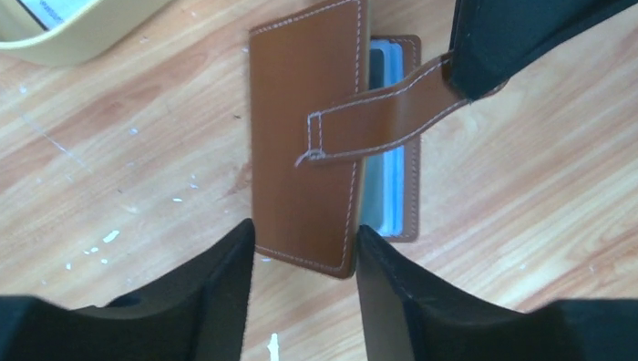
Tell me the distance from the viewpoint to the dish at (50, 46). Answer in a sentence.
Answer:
The dish at (50, 46) appears at a camera distance of 15.3 cm.
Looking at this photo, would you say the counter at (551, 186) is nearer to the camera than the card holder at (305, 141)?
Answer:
no
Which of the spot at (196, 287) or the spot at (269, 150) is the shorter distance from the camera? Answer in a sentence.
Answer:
Checking the spot at (196, 287) against the spot at (269, 150), the one with less depth is the spot at (196, 287).
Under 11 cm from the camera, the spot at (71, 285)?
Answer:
no
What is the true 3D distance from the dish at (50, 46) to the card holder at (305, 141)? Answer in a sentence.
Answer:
Measured in 3D, the distance from the dish at (50, 46) to the card holder at (305, 141) is 11.0 cm.
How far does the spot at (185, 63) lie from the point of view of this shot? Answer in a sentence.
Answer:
The range from the camera to the spot at (185, 63) is 19.3 cm.
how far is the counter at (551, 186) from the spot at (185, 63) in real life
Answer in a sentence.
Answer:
The segment joining the spot at (185, 63) and the counter at (551, 186) has a length of 20.2 cm.
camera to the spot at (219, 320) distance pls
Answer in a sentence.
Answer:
The distance from the camera to the spot at (219, 320) is 9.3 cm.
